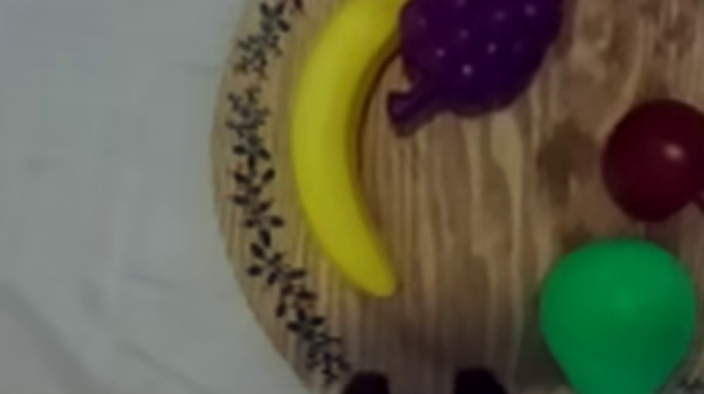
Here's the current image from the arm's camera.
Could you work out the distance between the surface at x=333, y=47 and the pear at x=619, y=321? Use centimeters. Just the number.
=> 18.4
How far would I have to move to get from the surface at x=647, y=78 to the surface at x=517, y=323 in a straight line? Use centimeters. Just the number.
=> 13.8
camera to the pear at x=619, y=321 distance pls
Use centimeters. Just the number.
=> 32.2
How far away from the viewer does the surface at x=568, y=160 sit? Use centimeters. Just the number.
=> 37.6
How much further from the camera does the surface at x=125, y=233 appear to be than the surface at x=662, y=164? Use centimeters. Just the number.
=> 12.3
